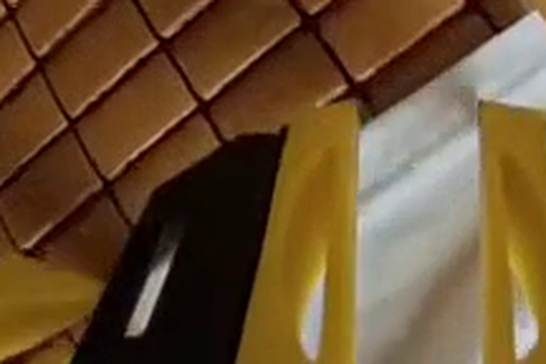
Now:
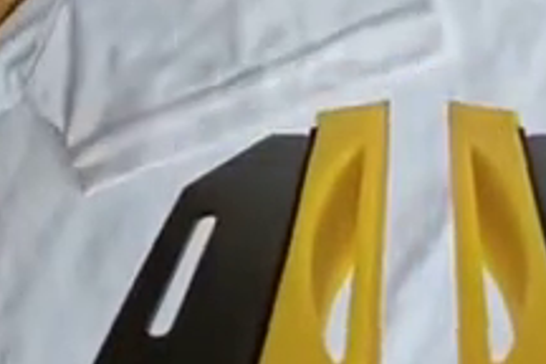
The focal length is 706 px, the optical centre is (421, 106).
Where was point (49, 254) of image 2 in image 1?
out of view
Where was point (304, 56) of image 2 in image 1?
out of view
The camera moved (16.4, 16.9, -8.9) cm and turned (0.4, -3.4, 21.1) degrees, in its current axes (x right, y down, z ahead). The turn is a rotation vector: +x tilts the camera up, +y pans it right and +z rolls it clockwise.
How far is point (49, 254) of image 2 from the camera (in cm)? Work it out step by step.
In image 1: out of view, so can't triangulate
Estimated depth ~ 28.7 cm
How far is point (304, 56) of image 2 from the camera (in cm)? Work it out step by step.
In image 1: out of view, so can't triangulate
Estimated depth ~ 26.8 cm
